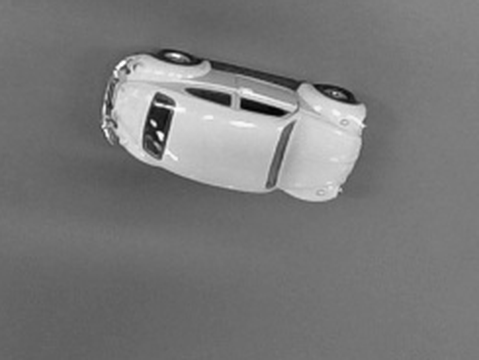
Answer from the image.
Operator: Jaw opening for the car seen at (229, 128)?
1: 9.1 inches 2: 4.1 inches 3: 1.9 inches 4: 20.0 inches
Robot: 3
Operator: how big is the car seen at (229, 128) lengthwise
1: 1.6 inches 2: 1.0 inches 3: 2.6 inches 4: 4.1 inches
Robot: 4
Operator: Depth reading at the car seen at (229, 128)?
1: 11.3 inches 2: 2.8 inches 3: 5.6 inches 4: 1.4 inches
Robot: 1
